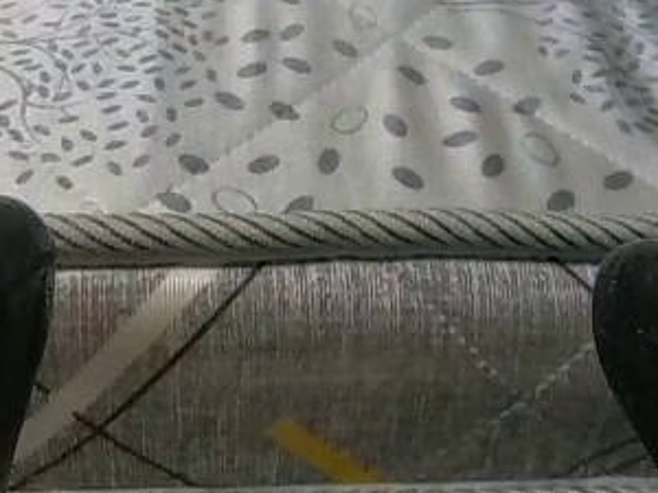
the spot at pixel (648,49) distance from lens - 25.1 cm
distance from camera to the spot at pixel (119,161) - 21.0 cm
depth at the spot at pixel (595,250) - 20.6 cm
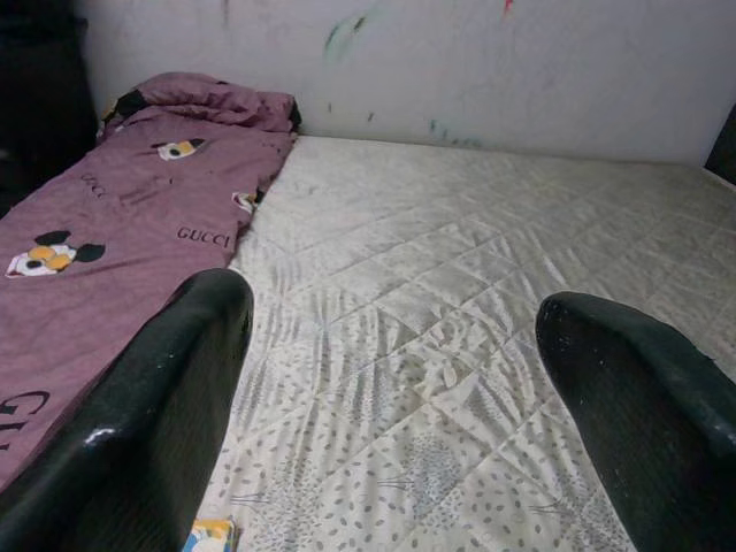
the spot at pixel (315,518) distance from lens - 43.3 cm
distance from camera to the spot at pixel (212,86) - 120.8 cm
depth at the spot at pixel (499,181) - 116.1 cm
